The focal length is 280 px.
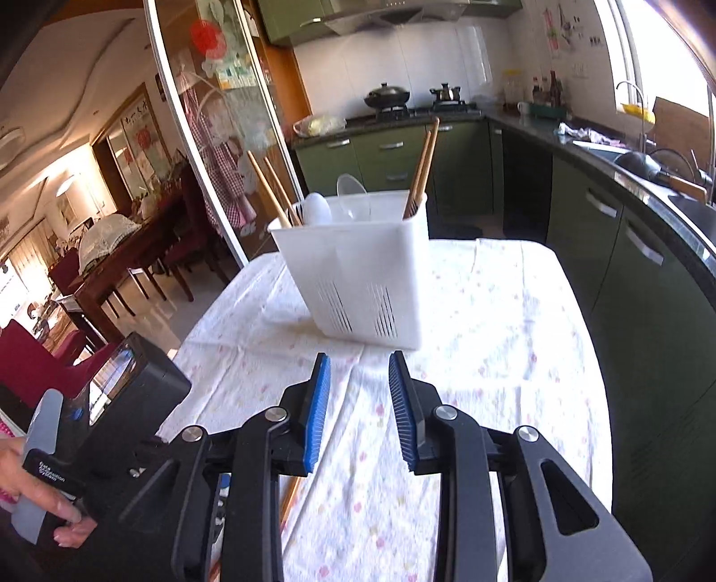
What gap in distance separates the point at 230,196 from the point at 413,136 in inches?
44.63

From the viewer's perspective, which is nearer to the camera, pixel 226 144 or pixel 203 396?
pixel 203 396

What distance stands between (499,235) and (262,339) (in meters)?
1.73

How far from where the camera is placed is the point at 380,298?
0.848 ft

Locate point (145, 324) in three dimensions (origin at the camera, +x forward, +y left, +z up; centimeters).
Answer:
(197.6, 192.3, -26.0)

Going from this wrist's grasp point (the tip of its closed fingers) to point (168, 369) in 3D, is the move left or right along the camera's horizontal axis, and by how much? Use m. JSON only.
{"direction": "left", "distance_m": 0.096}

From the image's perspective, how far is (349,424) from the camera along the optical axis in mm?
250

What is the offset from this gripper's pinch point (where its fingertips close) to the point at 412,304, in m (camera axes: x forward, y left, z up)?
(0.120, -0.051, 0.029)

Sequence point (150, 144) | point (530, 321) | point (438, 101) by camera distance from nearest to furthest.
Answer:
point (530, 321) → point (438, 101) → point (150, 144)

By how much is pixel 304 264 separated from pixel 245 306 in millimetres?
238

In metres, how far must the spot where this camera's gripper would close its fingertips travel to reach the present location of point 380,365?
0.17

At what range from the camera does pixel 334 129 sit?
1.66 meters

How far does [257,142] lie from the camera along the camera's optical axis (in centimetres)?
134.2

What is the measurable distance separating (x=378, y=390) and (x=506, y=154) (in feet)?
4.62

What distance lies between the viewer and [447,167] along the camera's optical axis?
1.58 m

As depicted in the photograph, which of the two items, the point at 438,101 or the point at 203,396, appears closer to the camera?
the point at 203,396

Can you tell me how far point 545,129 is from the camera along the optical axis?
791 mm

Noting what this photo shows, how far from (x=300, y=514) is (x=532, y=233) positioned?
1.26 m

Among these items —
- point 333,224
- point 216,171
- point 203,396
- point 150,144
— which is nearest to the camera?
point 333,224

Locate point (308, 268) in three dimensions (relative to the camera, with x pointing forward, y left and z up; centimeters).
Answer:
(26.6, 4.5, 2.6)

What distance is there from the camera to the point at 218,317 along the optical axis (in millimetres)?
444

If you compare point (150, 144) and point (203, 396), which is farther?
point (150, 144)

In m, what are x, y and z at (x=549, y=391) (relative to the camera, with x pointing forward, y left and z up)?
(0.212, -0.192, -0.095)

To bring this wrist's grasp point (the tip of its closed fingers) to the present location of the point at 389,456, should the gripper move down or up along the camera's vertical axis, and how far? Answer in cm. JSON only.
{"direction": "down", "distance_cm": 10.8}

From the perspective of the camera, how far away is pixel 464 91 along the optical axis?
1584 millimetres

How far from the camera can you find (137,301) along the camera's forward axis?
94.31 inches

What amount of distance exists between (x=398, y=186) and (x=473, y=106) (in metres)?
0.92
